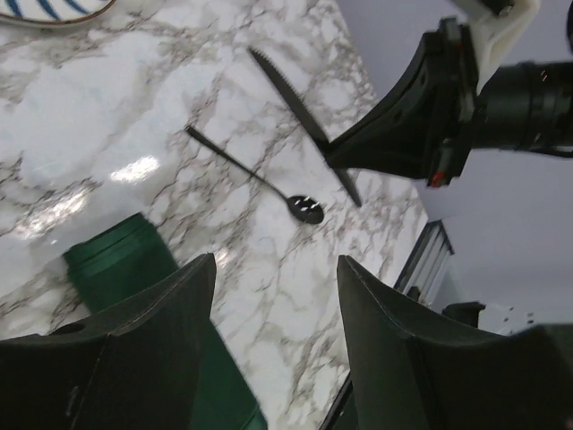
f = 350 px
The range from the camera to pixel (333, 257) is 20.0in.
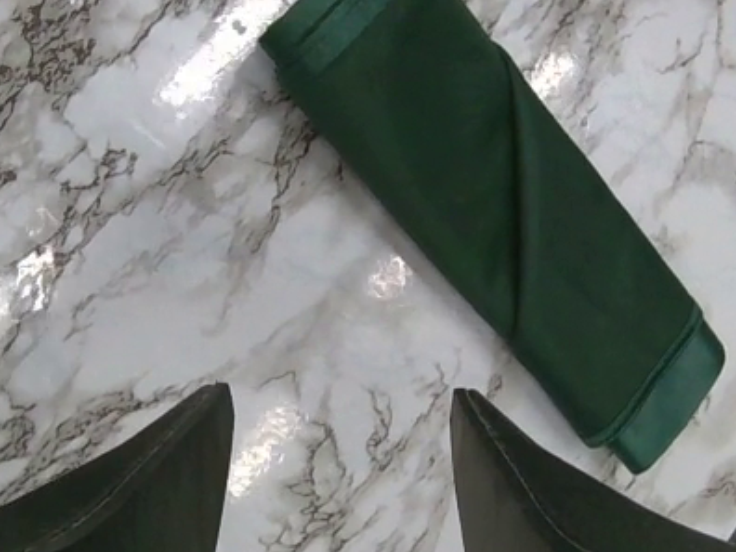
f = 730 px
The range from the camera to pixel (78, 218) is 10.4in.
